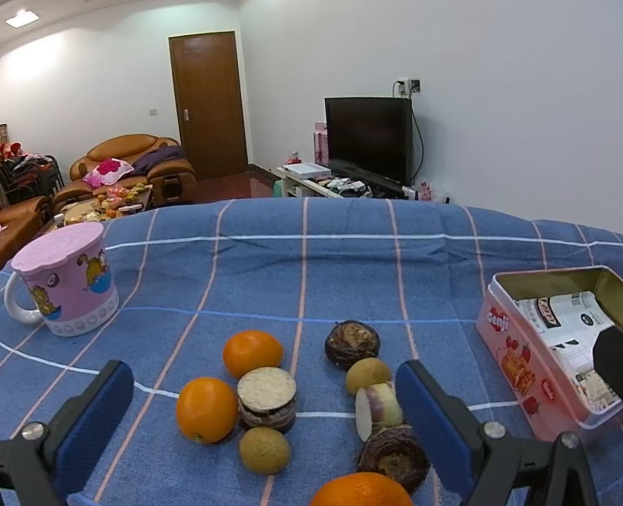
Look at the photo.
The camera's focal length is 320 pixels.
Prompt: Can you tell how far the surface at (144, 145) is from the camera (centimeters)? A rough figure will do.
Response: 324 centimetres

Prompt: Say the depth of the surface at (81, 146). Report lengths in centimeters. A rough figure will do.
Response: 312 centimetres

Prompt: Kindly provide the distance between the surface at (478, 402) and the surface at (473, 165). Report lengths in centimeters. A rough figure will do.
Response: 137 centimetres

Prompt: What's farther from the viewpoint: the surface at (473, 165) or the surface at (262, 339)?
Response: The surface at (473, 165)

